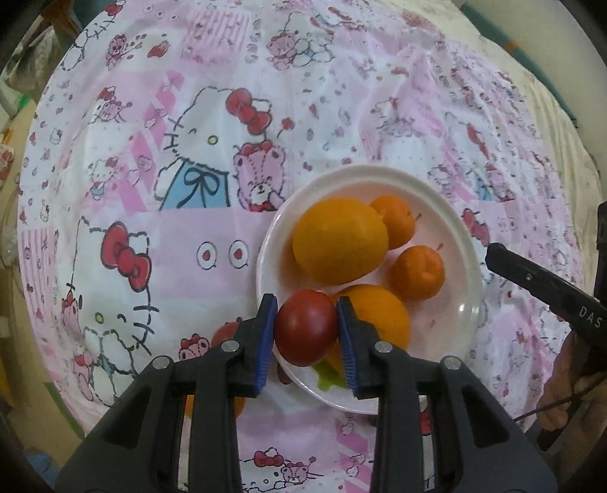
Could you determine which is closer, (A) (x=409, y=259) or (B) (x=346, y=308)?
(B) (x=346, y=308)

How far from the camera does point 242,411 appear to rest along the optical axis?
0.130m

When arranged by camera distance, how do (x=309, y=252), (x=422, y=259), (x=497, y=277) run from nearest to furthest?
(x=309, y=252) < (x=422, y=259) < (x=497, y=277)

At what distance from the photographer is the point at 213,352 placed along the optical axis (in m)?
0.073

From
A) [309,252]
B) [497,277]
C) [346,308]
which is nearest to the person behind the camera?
[346,308]

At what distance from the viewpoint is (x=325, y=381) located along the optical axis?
0.450ft

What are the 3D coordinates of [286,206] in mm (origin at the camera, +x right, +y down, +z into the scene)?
(-12, -25, 159)

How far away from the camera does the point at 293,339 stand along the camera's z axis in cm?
9.9

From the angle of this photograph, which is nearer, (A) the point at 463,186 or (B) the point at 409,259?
(B) the point at 409,259

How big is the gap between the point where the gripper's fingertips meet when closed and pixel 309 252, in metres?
0.030

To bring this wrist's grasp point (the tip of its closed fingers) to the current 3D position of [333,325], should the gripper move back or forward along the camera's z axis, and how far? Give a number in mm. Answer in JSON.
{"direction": "back", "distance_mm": 26}

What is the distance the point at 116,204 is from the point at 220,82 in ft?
0.512

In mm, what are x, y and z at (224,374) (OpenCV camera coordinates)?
(-25, 42, 63)

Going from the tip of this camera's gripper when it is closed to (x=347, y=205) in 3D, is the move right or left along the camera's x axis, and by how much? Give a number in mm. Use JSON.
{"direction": "right", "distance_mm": 25}

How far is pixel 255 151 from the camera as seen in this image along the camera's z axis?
173mm

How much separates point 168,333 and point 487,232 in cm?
31.8

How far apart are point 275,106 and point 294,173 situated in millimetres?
73

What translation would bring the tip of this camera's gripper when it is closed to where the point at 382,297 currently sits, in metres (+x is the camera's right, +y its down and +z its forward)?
(0.048, -0.002, 0.004)

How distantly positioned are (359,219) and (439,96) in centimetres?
30.4

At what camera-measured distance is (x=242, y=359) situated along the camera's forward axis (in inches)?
2.92

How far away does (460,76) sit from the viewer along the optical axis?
0.258 m

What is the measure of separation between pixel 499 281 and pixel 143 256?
35.3 centimetres

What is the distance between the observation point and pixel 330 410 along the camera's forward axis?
14.5 centimetres

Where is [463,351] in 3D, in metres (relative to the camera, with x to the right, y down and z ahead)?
(0.137, 0.094, 0.153)

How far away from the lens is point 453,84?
0.867ft

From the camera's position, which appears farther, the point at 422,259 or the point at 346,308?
the point at 422,259

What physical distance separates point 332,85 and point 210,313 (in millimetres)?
237
